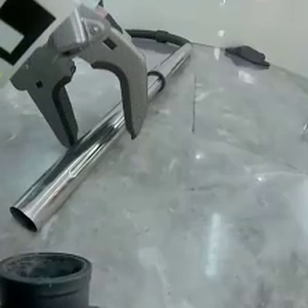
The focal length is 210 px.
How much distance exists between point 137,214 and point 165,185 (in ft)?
0.172

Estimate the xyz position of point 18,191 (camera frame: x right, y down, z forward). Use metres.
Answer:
(-0.139, 0.036, 0.188)

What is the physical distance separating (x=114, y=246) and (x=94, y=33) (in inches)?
6.75

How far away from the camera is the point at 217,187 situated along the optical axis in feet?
0.842

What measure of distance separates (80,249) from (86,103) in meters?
0.291

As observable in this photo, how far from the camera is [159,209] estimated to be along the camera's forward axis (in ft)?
0.692

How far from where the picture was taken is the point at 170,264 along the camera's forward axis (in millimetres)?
168

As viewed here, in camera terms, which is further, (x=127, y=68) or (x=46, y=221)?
(x=127, y=68)

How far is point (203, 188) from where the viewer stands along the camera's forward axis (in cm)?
25.0

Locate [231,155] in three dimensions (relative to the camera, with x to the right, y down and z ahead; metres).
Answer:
(0.106, 0.000, 0.316)

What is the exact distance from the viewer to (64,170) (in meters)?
0.189

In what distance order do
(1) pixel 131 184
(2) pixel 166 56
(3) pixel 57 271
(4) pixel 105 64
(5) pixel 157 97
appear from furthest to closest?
(2) pixel 166 56
(5) pixel 157 97
(1) pixel 131 184
(4) pixel 105 64
(3) pixel 57 271

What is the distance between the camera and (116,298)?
0.436 feet

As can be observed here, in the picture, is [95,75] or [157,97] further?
[95,75]

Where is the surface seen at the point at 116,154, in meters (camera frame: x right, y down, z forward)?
(-0.045, -0.001, 0.266)

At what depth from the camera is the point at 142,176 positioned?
0.800 ft

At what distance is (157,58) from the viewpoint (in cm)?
69.8

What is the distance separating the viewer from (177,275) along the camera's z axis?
0.530 feet

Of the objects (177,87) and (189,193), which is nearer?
(189,193)

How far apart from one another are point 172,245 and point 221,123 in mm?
258

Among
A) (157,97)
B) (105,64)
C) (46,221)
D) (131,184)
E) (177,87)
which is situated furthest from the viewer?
(177,87)

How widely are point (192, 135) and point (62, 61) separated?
21.2cm

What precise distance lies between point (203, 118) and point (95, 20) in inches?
10.56
